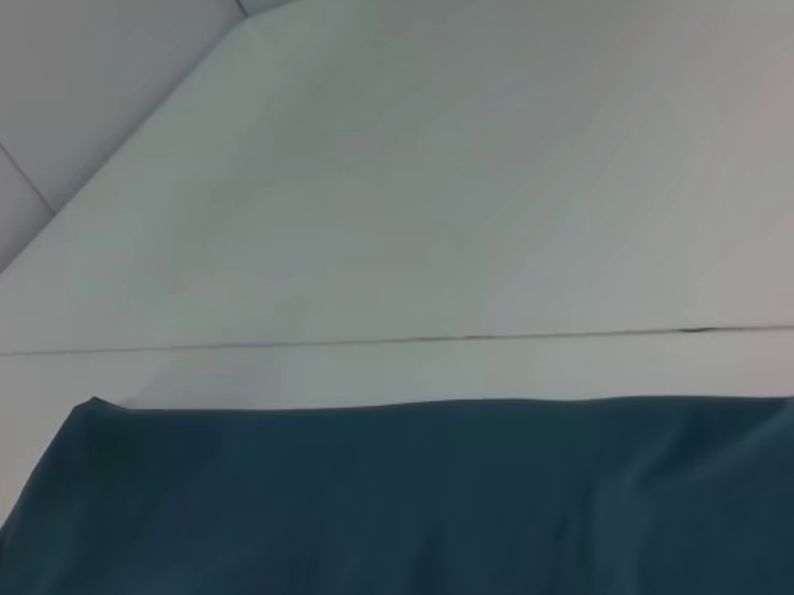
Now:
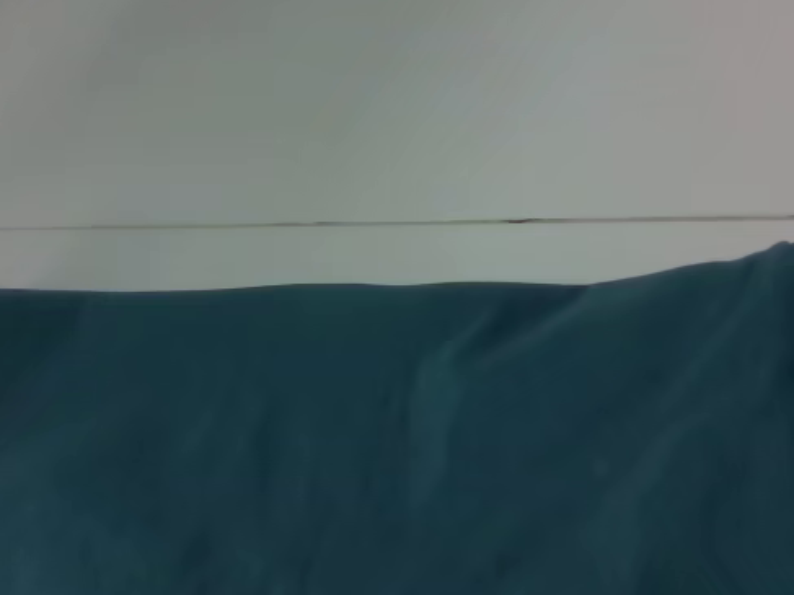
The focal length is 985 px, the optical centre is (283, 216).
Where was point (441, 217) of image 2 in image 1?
[608, 327]
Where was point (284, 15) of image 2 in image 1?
[420, 131]
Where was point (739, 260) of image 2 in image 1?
out of view
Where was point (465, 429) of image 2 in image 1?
[660, 559]
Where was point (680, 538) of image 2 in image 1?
out of view
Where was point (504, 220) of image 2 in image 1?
[681, 329]
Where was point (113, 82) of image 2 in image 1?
[249, 203]
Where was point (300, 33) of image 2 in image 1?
[438, 147]
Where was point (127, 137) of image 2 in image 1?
[265, 255]
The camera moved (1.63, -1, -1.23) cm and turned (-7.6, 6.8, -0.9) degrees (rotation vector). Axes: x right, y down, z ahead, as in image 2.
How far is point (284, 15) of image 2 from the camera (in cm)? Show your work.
Match in image 1: (420, 131)
Lens distortion: small
Corrected for the turn = (420, 131) rotated by (7.6, -6.8, 0.9) degrees = (306, 0)
Disparity in x = 306 - 284 = 22 px
Pixels from centre = 306 - 283 = 23 px
Depth = (focal length · move right - pixels from centre · move ahead) / disparity = (985 · 1.63 - 23 · (-1.23)) / 22 = (1605.55 - (-28.29)) / 22 = 1633.84 / 22 = 74.3 cm
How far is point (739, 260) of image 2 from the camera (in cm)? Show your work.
Match in image 1: out of view, so can't triangulate
Estimated depth ≈ 38.7 cm
